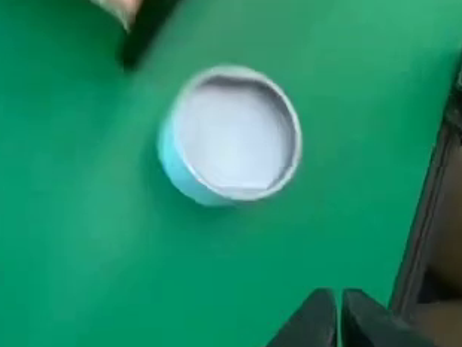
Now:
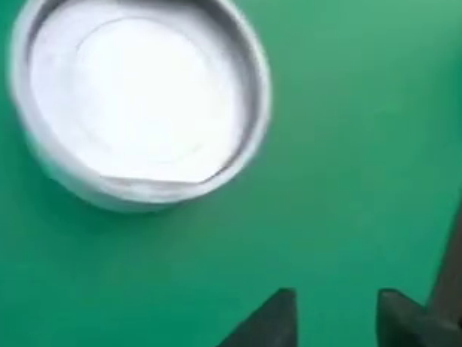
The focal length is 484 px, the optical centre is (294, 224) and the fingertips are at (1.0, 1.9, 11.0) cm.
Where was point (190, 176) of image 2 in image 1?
[259, 184]
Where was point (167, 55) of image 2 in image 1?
[244, 118]
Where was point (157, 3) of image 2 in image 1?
[237, 90]
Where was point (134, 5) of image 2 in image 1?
[228, 92]
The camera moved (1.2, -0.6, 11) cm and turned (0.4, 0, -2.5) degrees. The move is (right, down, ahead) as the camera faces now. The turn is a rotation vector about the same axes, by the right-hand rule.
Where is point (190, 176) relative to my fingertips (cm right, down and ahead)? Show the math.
In image 1: (259, 184)
Lens distortion: small
With the camera's turn undone = (259, 184) rotated by (-0.4, 0, 2.5) degrees = (261, 186)
Shift in x = 261 − 190 = 71 px
Pixels from centre = 261 − 294 = -33 px
Depth = (focal length × move right − pixels from centre × move ahead) / shift = (484 × 1.2 − (-33) × 11) / 71 = (580.8 − (-363)) / 71 = 943.8 / 71 = 13.3 cm
Right of the camera = (x − centre x) × depth / focal length = (190 − 294) × 13.3 / 484 = -2.9 cm
Down from the camera = (y − centre y) × depth / focal length = (176 − 224) × 13.3 / 484 = -1.3 cm
Offset = (right, down, depth) − fingertips = (-2.9, -1.3, 13.3) − (1.0, 1.9, 11.0) = (-3.9, -3.2, 2.3) cm
Between the fingers? no
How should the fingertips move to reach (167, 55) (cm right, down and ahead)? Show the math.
In image 1: (244, 118)
Lens distortion: small
With the camera's turn undone = (244, 118) rotated by (-0.4, 0, 2.5) degrees = (249, 119)
Shift in x = 249 − 167 = 82 px
Pixels from centre = 249 − 294 = -45 px
Depth = (focal length × move right − pixels from centre × move ahead) / shift = (484 × 1.2 − (-45) × 11) / 82 = (580.8 − (-495)) / 82 = 1075.8 / 82 = 13.1 cm
Right of the camera = (x − centre x) × depth / focal length = (167 − 294) × 13.1 / 484 = -3.4 cm
Down from the camera = (y − centre y) × depth / focal length = (55 − 224) × 13.1 / 484 = -4.6 cm
Offset = (right, down, depth) − fingertips = (-3.4, -4.6, 13.1) − (1.0, 1.9, 11.0) = (-4.4, -6.5, 2.1) cm
Between the fingers? no
